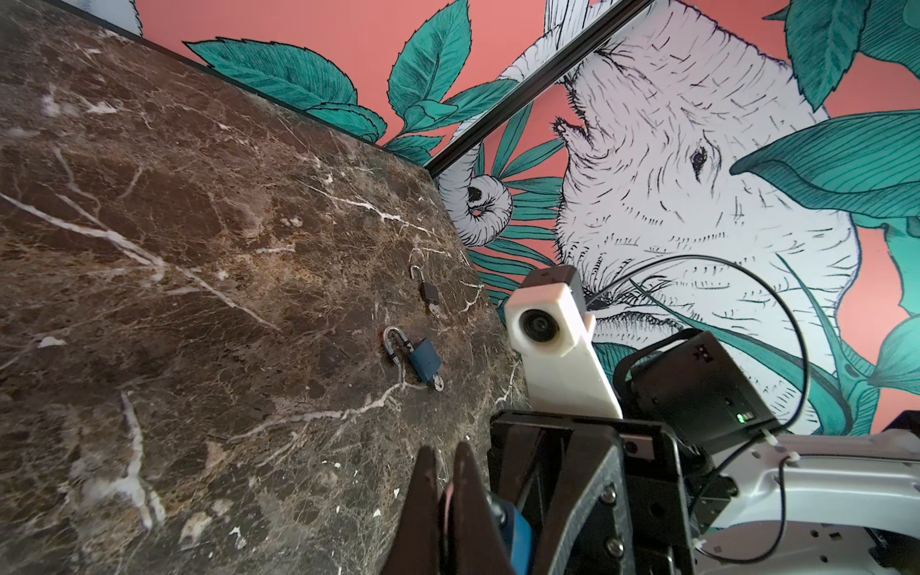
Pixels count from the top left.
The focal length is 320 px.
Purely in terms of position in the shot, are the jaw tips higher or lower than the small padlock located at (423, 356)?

lower

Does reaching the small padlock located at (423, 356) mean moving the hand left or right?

left

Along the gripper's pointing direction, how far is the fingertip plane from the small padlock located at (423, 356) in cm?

approx. 26.4cm

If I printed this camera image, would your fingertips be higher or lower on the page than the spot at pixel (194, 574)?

higher

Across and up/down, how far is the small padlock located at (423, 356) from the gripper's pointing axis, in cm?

left 3.1cm and down 18.0cm

